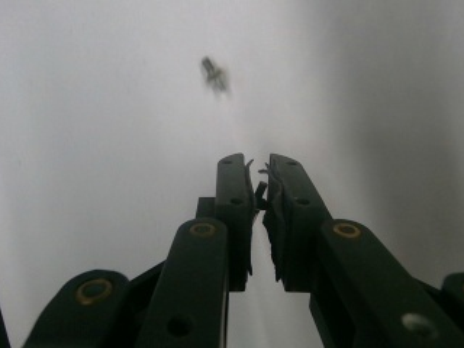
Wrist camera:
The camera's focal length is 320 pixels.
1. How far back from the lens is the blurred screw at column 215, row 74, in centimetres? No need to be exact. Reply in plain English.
Measured from the camera, the blurred screw at column 215, row 74 is 14 cm away.
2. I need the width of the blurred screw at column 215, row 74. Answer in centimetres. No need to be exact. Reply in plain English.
The physical width of the blurred screw at column 215, row 74 comes out to 1 cm.
